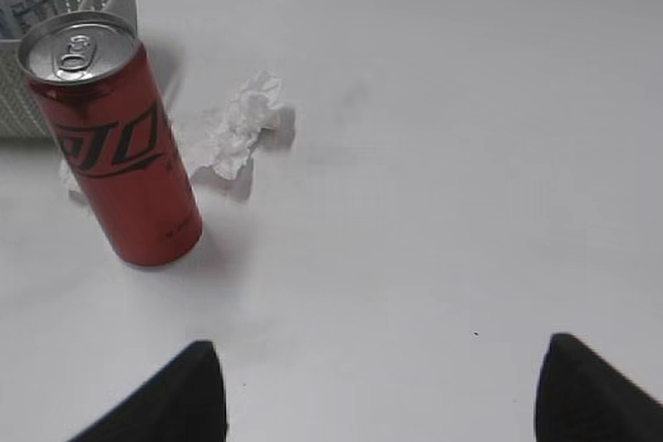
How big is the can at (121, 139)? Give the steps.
Actual size ≈ 14.5 cm
Edges: (60, 15), (180, 256)
Size in pixels = √((180 - 60)² + (256 - 15)²) = 269 px
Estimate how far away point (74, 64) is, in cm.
27.8
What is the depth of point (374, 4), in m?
0.562
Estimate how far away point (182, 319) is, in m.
0.362
